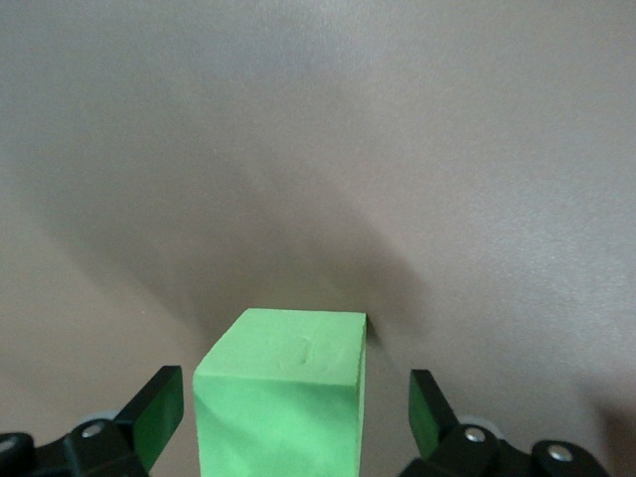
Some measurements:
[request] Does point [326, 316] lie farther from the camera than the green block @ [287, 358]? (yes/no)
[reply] yes
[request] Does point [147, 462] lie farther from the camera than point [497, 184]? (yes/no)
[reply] no
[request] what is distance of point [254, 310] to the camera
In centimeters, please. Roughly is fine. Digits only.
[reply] 19
